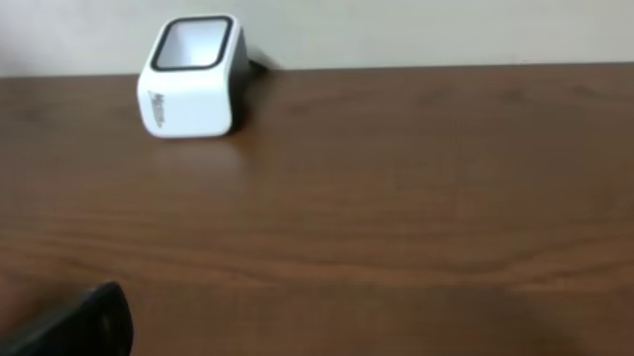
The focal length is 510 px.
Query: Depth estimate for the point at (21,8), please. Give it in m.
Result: 0.645 m.
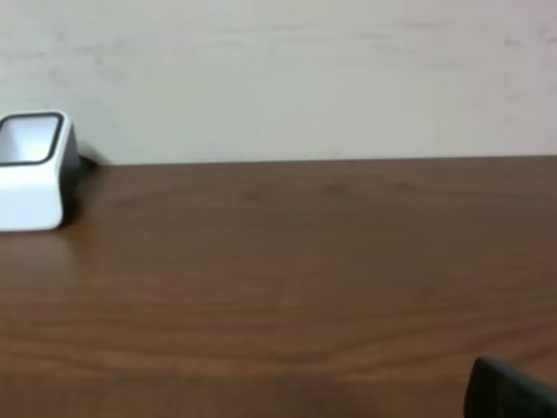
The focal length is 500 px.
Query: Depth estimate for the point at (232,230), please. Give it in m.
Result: 0.474 m.
